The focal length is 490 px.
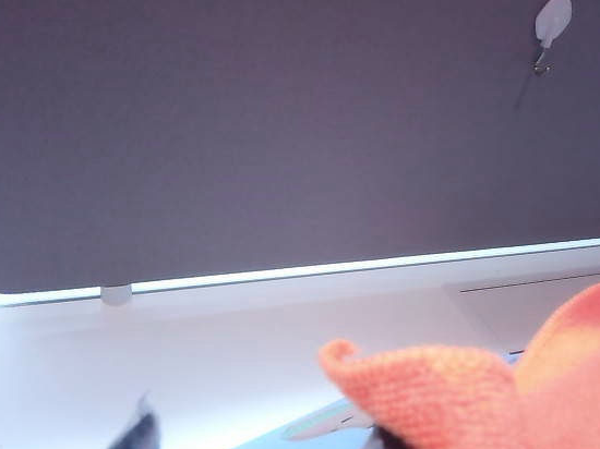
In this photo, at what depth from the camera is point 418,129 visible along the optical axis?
387 mm

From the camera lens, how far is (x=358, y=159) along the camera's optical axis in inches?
15.23

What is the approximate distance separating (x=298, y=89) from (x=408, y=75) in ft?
0.271

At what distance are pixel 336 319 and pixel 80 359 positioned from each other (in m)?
0.203

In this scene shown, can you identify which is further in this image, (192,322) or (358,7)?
(192,322)

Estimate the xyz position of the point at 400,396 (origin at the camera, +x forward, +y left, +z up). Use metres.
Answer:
(0.083, -0.017, -0.029)

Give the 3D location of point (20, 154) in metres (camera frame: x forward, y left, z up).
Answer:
(0.301, 0.166, 0.042)

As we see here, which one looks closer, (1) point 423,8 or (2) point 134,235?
(1) point 423,8

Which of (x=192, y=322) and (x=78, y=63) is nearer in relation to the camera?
(x=78, y=63)

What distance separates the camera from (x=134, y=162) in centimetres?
32.8

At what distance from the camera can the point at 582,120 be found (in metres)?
0.442

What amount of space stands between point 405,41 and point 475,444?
30.9 centimetres

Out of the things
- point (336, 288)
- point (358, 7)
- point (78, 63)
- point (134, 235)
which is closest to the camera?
point (78, 63)

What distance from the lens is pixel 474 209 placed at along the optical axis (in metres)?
0.470

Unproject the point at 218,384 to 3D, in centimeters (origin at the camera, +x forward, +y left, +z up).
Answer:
(35.8, 5.9, -11.6)

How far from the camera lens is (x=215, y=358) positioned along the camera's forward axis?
1.232 ft

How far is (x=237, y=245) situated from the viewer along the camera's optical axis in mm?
402

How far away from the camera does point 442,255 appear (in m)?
0.515

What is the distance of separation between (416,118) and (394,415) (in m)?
0.326

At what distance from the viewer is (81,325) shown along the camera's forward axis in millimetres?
378

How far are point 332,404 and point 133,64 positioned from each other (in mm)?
263

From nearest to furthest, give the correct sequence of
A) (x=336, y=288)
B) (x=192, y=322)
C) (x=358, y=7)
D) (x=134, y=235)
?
1. (x=358, y=7)
2. (x=134, y=235)
3. (x=192, y=322)
4. (x=336, y=288)

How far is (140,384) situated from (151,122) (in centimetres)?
17.9
